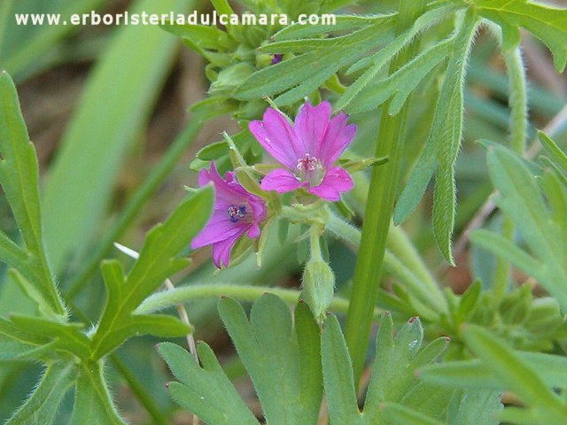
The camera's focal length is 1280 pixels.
Of the two, pixel (332, 160) and the green stem at (516, 147), which is closest to the camera? Use a full sentence.

The nearer to the camera, of pixel (332, 160) and the green stem at (516, 147), is pixel (332, 160).

how far apart the dissected green leaf at (449, 135) and pixel (516, 303)
(in mm) Use a full sentence.

The direct distance between the dissected green leaf at (449, 135) and pixel (516, 303) works out to 35 millimeters.

From where this photo was taken, how far away is the hairy flower bud at (318, 288) in mm? Use a full sentence.

Looking through the camera, the hairy flower bud at (318, 288) is about 119 millimeters away.

Please report the distance between the lens and the lobed leaf at (149, 276). (in mm) Use a full sentence.

The range from the camera to the lobed leaf at (149, 276) is 110 millimeters.

Give me the range from the camera to the dissected green leaf at (449, 135). (in mm) Use a full sentence.

The dissected green leaf at (449, 135) appears at a camera distance of 119 millimeters.

Give the depth of the pair of pink flowers relative to the camera. (in mm) Use a full sentence.

The pair of pink flowers appears at a camera distance of 120 millimeters.

How far away from the viewer does pixel (448, 159) sit in mm? Answer in a sentence.

The distance from the camera to pixel (448, 159) comes out to 118 millimeters.

